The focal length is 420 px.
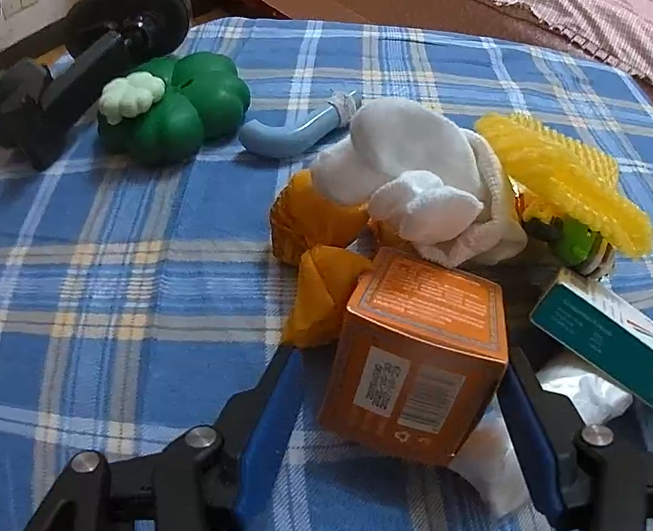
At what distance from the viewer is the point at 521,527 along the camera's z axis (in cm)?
12.0

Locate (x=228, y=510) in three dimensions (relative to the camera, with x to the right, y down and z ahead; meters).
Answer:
(-0.020, 0.044, 0.066)

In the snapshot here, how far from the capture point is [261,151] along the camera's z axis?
0.215 metres

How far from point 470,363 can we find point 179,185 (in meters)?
0.173

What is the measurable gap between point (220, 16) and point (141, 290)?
1.694 metres

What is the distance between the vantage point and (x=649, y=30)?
1.689 ft

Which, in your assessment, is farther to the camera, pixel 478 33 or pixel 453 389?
pixel 478 33

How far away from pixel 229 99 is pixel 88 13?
0.520ft

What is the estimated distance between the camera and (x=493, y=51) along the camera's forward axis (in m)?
0.302

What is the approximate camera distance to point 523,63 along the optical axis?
29.9cm

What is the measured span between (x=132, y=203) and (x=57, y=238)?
4.8 centimetres

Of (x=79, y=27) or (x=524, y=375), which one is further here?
(x=79, y=27)

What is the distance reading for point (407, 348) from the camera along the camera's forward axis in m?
0.104

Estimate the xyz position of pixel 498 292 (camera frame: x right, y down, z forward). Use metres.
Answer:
(0.054, 0.009, 0.125)

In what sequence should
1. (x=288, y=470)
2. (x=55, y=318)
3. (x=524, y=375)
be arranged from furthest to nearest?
(x=55, y=318) → (x=288, y=470) → (x=524, y=375)

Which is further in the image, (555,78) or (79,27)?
(555,78)

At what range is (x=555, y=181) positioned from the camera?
11.3cm

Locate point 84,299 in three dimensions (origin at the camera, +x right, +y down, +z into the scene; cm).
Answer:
(-11.4, 1.7, 17.4)

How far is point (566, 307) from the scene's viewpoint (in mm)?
130

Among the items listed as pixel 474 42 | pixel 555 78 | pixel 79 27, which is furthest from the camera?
pixel 474 42

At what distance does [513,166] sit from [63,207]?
22.5 cm

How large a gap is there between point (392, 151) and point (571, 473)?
9.3 centimetres

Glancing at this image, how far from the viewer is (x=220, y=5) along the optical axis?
4.913 feet
